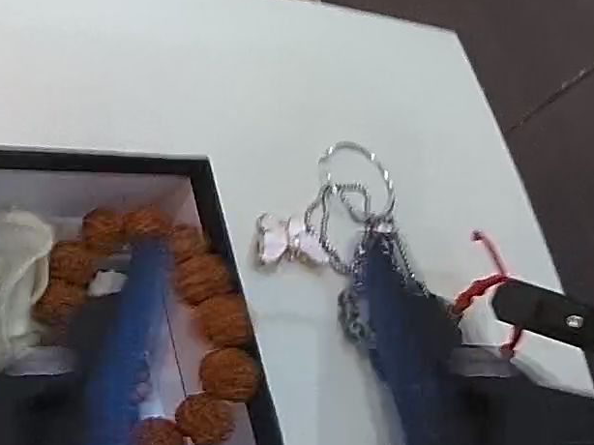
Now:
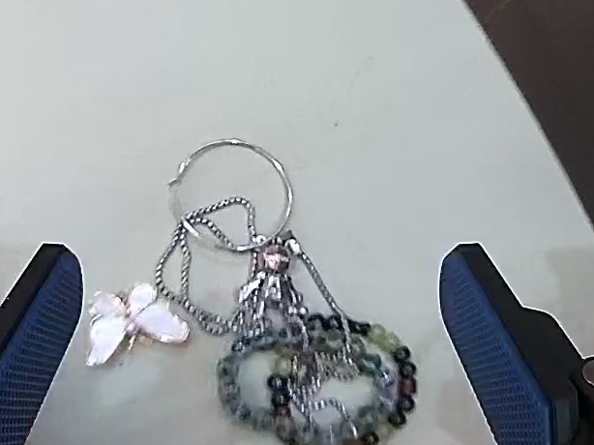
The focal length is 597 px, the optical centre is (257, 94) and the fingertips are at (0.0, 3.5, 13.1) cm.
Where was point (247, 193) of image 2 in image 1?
[365, 185]
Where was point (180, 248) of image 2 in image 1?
[321, 204]
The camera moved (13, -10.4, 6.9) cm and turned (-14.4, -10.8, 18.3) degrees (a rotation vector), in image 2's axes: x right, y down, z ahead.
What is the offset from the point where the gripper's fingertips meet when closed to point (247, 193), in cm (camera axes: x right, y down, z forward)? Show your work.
In image 1: (365, 185)
Lens distortion: small
With the camera's turn undone = (365, 185) rotated by (14.4, 10.8, -18.3) degrees = (486, -23)
Disparity in x = 486 - 247 = 239 px
Pixels from centre = 486 - 257 = 229 px
Depth = (focal length * move right - pixels from centre * move ahead) / disparity = (597 * 13 - 229 * 6.9) / 239 = (7761 - 1580.1) / 239 = 6180.9 / 239 = 25.9 cm
Right of the camera = (x - centre x) * depth / focal length = (247 - 257) * 25.9 / 597 = -0.4 cm
Down from the camera = (y - centre y) * depth / focal length = (193 - 94) * 25.9 / 597 = 4.3 cm
From the fingertips = (right, down, depth) - fingertips = (-0.4, 4.3, 25.9) - (0.0, 3.5, 13.1) = (-0.4, 0.8, 12.8) cm
Between the fingers? no
